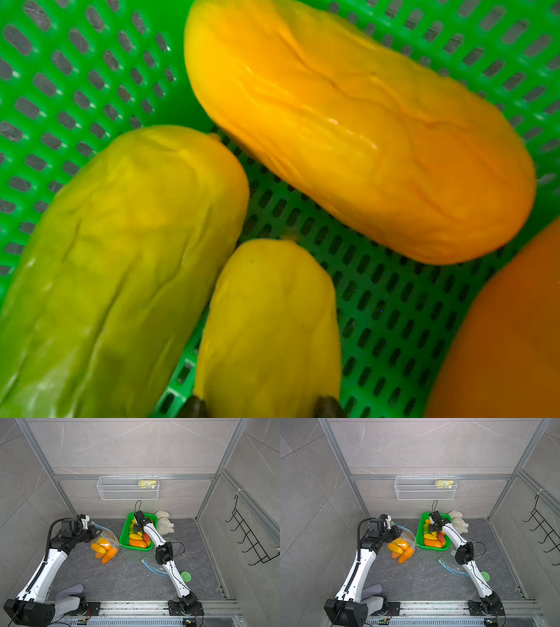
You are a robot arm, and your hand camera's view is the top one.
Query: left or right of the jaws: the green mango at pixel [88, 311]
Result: Left, no doubt.
